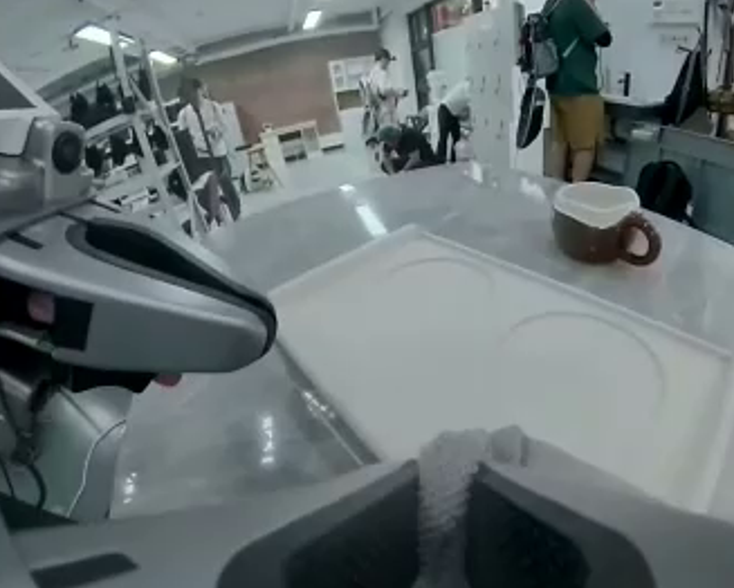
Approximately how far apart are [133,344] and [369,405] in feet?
0.326

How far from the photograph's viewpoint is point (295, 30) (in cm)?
496.9

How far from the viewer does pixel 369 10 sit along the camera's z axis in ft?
15.686

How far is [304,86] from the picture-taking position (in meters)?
5.431

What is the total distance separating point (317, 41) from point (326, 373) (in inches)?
258.17

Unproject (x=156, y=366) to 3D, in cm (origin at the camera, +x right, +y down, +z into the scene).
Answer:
(-7.6, 2.5, 11.6)

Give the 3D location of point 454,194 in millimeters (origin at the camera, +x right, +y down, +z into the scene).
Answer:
(149, -177, 569)

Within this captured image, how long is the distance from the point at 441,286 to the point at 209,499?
0.693 ft

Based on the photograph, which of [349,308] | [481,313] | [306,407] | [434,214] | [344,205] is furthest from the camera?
[344,205]

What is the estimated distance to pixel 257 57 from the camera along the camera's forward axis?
204.14 inches

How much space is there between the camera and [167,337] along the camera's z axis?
0.373 feet

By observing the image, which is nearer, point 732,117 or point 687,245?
point 687,245

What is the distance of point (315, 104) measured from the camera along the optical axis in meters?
5.569

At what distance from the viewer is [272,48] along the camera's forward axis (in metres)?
5.121

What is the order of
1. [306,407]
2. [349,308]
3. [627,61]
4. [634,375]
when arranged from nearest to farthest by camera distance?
[634,375] → [349,308] → [306,407] → [627,61]

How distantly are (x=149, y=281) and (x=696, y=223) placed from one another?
2316 millimetres

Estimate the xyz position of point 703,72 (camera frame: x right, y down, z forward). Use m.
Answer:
(1.922, -1.377, 1.188)

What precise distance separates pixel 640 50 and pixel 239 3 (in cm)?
499.3

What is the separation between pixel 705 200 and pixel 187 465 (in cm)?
229.9

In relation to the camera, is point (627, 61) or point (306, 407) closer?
point (306, 407)

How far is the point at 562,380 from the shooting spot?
13.7cm

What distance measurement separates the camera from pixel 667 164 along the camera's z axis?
49.84 inches

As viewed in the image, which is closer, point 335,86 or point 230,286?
point 230,286
